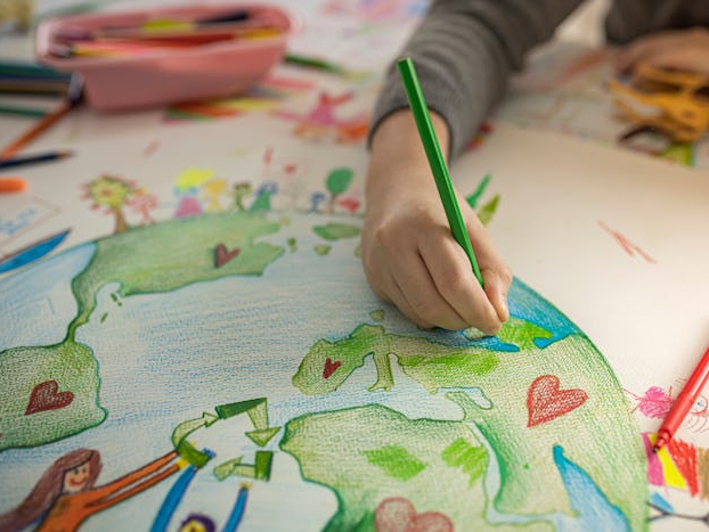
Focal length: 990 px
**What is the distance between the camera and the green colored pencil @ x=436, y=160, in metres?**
around 0.554 m

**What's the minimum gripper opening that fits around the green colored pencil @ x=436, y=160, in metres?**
around 0.007 m

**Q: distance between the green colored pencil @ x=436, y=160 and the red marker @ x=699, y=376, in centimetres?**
around 19.2 cm

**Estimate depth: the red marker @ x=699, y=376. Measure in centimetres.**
around 55.9 cm

